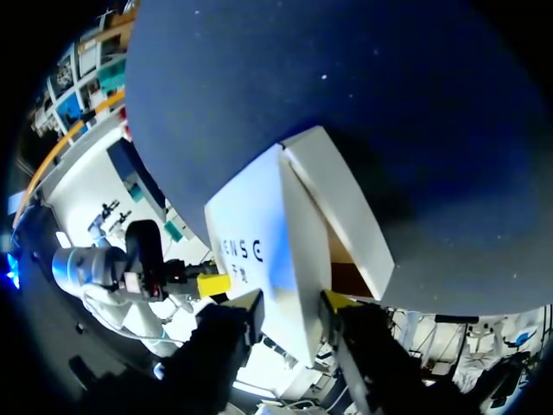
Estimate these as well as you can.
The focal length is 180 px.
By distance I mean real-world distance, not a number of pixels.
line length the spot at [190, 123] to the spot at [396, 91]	22.9 centimeters
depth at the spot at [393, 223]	12.4 centimeters
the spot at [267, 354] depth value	264.1 centimeters
